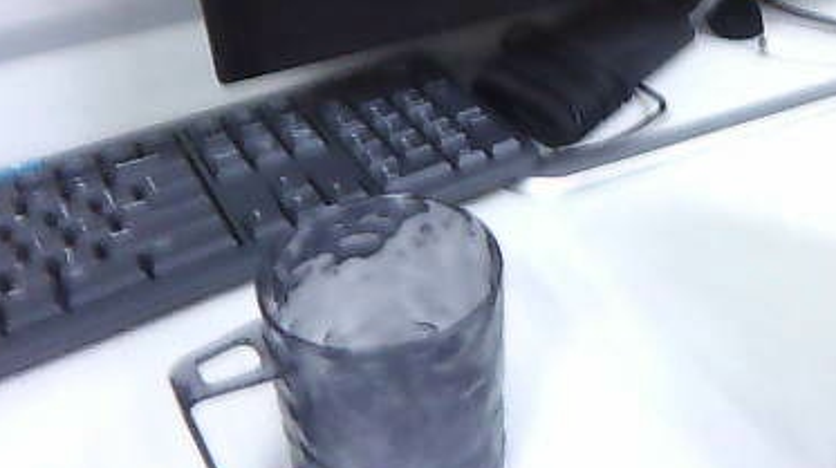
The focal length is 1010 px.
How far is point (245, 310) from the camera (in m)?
0.44
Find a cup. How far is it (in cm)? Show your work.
Position in the image: (409, 384)
Edges: (171, 379), (500, 379)
Size in pixels = 500 - 171 = 329 px
True size ≈ 10.0 cm
Depth = focal length × true size / size in pixels = 1010 × 10.0 / 329 = 30.7 cm
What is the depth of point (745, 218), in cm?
49.4
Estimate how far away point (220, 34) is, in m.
0.44
